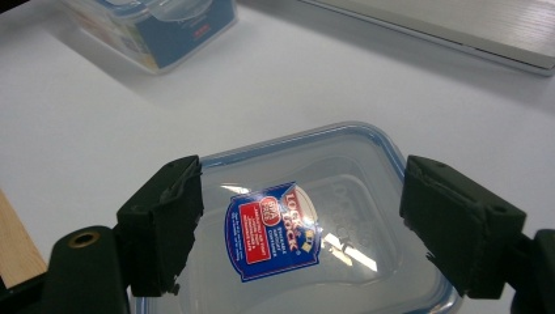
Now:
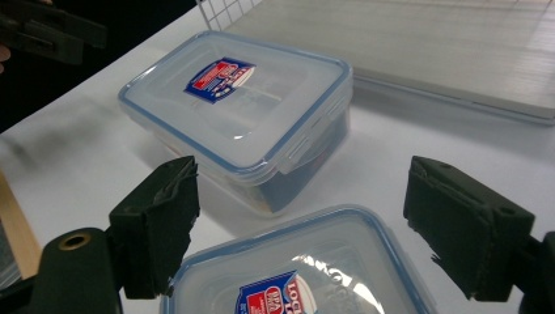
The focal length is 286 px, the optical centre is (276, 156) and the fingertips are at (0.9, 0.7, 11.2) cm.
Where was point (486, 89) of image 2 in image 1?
[490, 35]
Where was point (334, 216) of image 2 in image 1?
[337, 133]
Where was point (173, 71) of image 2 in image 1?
out of view
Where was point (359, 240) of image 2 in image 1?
[364, 156]
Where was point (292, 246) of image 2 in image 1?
[291, 160]
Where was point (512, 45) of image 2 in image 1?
out of view
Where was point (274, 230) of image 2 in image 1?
[271, 144]
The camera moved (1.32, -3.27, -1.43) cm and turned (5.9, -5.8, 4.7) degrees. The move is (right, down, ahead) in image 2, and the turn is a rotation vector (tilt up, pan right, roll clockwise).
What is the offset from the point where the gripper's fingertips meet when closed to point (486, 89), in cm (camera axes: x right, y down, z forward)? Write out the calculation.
In image 1: (490, 35)
Lens distortion: small
Corrected for the turn = (490, 35) rotated by (-5.9, 5.8, -4.7) degrees = (518, 41)
Disparity in y = 41 - 89 = -48 px
Pixels from centre = 41 - 156 = -115 px
Depth = (focal length × move down - pixels from centre × move ahead) / disparity = (286 × (-3.27) - (-115) × (-1.43)) / (-48) = (-935.22 - 164.45) / (-48) = -1099.67 / (-48) = 22.9 cm
Right of the camera ≈ 17.0 cm
Down from the camera ≈ -5.4 cm
From the fingertips = (right, down, depth) - fingertips = (17.0, -5.4, 22.9) - (0.9, 0.7, 11.2) = (16.1, -6.1, 11.7) cm
Would closing now pinch that exact spot? no
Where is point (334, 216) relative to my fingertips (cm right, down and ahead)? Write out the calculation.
In image 1: (337, 133)
Lens distortion: small
Corrected for the turn = (337, 133) rotated by (-5.9, 5.8, -4.7) degrees = (367, 156)
Disparity in y = 156 - 216 = -60 px
Pixels from centre = 156 - 156 = 0 px
Depth = (focal length × move down - pixels from centre × move ahead) / disparity = (286 × (-3.27) - 0 × (-1.43)) / (-60) = (-935.22 - 0) / (-60) = -935.22 / (-60) = 15.6 cm
Right of the camera = (x - centre x) × depth / focal length = (334 - 276) × 15.6 / 286 = 3.2 cm
Down from the camera = (y - centre y) × depth / focal length = (216 - 156) × 15.6 / 286 = 3.3 cm
From the fingertips = (right, down, depth) - fingertips = (3.2, 3.3, 15.6) - (0.9, 0.7, 11.2) = (2.3, 2.6, 4.4) cm
Would closing now pinch that exact spot? no
